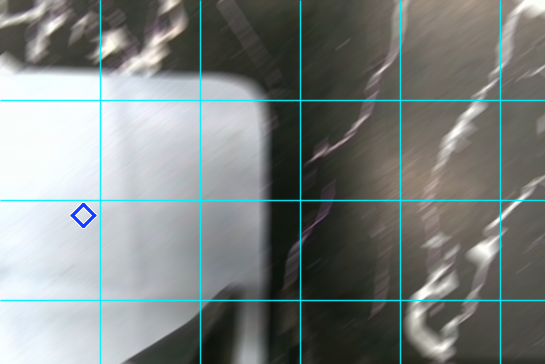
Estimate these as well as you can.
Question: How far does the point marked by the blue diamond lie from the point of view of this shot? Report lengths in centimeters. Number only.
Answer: 14.5

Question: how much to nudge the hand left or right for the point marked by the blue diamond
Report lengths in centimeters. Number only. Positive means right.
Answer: -5.5

